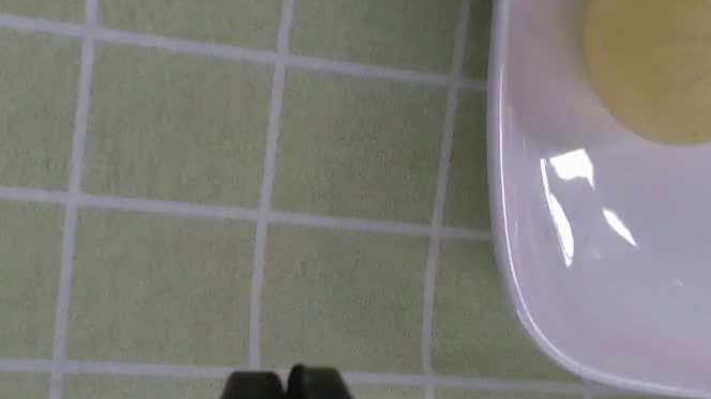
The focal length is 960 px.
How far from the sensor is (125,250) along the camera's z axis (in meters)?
0.236

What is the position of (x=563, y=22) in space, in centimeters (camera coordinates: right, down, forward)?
(5.4, -4.6, 26.1)

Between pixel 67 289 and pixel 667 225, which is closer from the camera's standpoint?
pixel 67 289

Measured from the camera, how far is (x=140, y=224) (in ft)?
0.775

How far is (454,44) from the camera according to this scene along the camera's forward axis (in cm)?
26.1

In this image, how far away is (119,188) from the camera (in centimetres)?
23.3

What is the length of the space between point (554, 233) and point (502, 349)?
3.5 cm

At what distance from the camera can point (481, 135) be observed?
10.50 inches

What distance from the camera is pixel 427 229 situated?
0.264 m

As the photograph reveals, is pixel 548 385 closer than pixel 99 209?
No

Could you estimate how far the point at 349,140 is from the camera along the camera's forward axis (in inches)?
9.97

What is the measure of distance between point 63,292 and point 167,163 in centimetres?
4.1

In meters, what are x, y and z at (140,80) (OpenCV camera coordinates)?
(-0.052, -0.029, 0.232)

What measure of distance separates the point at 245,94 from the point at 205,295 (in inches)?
2.06

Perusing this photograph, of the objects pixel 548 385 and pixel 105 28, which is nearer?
pixel 105 28

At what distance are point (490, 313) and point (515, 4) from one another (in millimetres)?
84

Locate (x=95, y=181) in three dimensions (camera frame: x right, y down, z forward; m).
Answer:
(-0.063, -0.004, 0.231)

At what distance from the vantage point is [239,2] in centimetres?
23.9

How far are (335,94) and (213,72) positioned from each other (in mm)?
33

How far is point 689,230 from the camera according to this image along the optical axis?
0.283 meters

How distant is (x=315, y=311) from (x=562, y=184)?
7.4 cm
